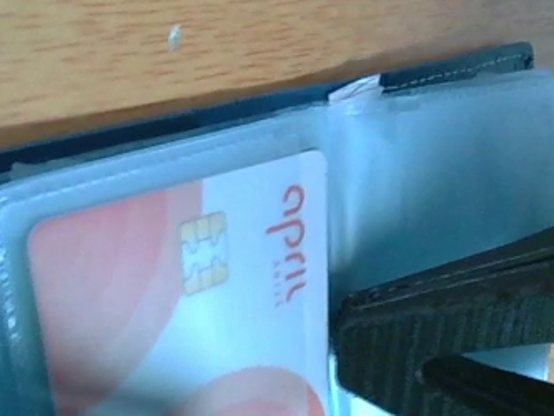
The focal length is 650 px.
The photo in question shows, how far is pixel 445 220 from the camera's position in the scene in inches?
5.31

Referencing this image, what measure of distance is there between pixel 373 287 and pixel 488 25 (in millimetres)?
70

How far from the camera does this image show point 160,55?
0.096m

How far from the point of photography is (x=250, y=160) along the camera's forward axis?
0.099 m

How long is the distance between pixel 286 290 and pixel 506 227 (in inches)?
2.45

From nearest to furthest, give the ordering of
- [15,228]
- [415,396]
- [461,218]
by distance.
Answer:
[15,228], [415,396], [461,218]

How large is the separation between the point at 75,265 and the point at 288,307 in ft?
0.134

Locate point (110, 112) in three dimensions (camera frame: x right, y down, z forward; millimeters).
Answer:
(-24, -13, 92)

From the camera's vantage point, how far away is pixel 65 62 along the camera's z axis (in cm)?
8.6

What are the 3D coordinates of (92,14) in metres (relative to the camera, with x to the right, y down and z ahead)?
(-0.025, -0.026, 0.088)

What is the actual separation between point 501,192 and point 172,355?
3.31 inches

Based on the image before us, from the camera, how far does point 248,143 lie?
98 mm

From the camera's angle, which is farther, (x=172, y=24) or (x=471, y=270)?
(x=471, y=270)

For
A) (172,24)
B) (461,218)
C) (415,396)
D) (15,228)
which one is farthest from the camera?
(461,218)

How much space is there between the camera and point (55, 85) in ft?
0.279

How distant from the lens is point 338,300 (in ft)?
0.404

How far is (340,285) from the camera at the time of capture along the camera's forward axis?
0.402ft

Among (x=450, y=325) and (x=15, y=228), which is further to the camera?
(x=450, y=325)

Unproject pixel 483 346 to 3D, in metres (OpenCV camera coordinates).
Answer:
(0.034, 0.023, 0.110)

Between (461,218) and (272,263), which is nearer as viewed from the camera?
(272,263)

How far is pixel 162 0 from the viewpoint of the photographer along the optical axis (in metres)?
0.095

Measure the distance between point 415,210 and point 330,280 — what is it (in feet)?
0.074

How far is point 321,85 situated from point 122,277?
5.5cm
